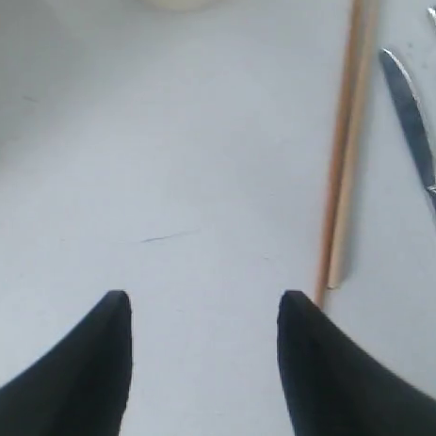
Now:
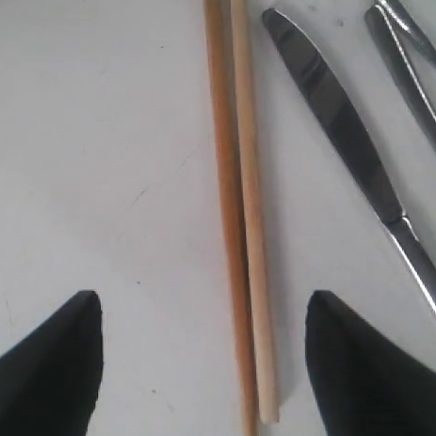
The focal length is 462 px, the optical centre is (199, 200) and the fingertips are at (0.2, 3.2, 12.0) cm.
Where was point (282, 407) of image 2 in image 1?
[343, 280]
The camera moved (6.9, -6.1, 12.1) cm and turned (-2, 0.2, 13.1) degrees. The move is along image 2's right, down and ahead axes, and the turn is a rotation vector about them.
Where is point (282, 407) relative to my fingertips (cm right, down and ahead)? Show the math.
In image 1: (343, 280)
Lens distortion: small
With the camera's turn undone = (343, 280) rotated by (2, -0.2, -13.1) degrees = (353, 229)
Parallax in y = 229 - 407 = -178 px
Pixels from centre = 229 - 200 = 29 px
Depth = (focal length * move down - pixels from centre * move ahead) / parallax = (462 * (-6.1) - 29 * 12.1) / (-178) = (-2818.2 - 350.9) / (-178) = -3169.1 / (-178) = 17.8 cm
Right of the camera = (x - centre x) * depth / focal length = (282 - 199) * 17.8 / 462 = 3.2 cm
Down from the camera = (y - centre y) * depth / focal length = (407 - 200) * 17.8 / 462 = 8.0 cm
From the fingertips = (right, down, depth) - fingertips = (3.2, 8.0, 17.8) - (0.2, 3.2, 12.0) = (3.0, 4.8, 5.8) cm
Between the fingers? no
